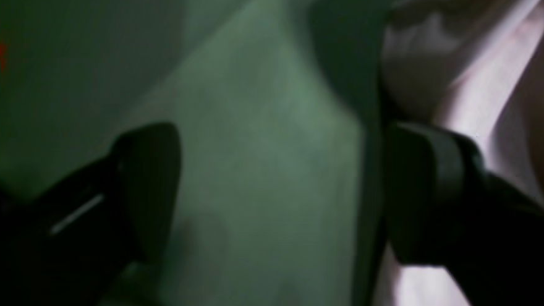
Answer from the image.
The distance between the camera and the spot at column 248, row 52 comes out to 7.7 inches.
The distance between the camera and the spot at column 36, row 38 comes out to 6.7 inches.
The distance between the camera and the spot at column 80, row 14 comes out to 6.9 inches.
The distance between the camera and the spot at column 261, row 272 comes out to 7.3 inches.
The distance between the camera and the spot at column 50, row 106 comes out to 6.6 inches.
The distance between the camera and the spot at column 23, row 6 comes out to 6.7 inches.
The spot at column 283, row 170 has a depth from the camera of 7.7 inches.
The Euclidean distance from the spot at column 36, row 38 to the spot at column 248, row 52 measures 4.1 inches.
